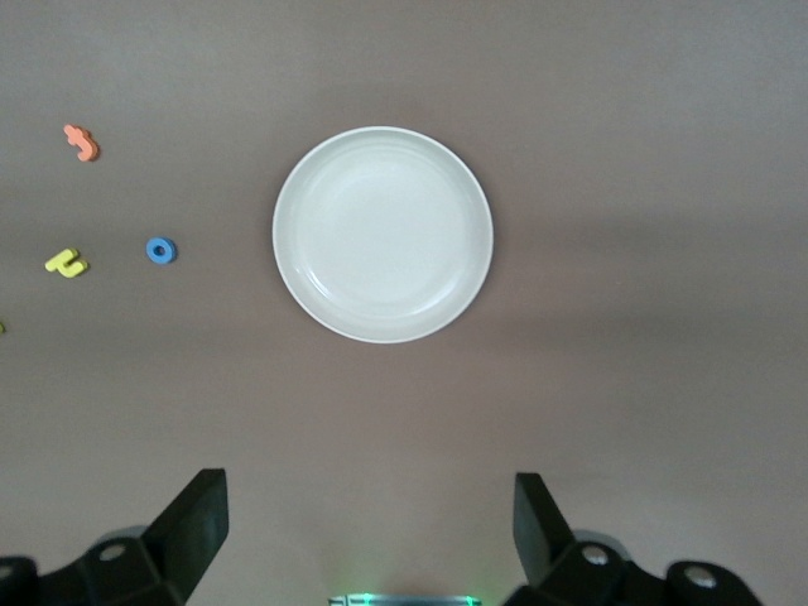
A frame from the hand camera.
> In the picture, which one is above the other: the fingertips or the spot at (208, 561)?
the fingertips
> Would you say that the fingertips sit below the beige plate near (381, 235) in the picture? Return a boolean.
true
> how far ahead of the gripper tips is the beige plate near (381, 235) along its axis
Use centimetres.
approximately 30.7 centimetres
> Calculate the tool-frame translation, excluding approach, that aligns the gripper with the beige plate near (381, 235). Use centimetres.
1.0 centimetres left and 9.0 centimetres up
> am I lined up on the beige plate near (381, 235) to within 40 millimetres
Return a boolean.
false
